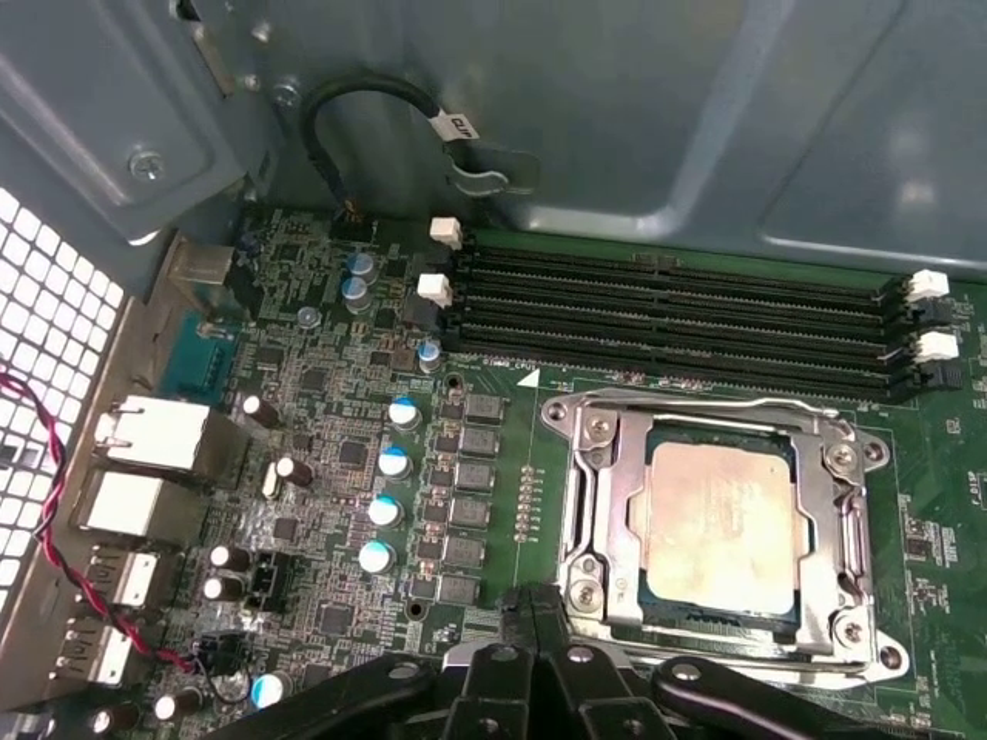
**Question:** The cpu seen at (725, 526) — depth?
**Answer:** 16.4 centimeters

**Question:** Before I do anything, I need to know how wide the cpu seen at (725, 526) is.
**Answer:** 4.5 centimeters

